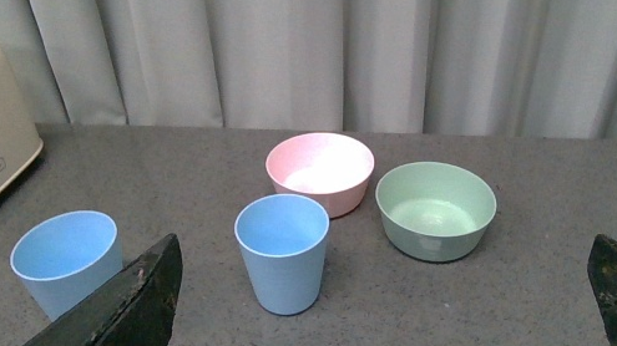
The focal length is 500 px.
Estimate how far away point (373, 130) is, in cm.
72.3
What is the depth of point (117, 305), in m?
0.076
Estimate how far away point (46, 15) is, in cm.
61.3
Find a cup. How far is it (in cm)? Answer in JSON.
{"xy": [279, 229], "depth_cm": 45.1}
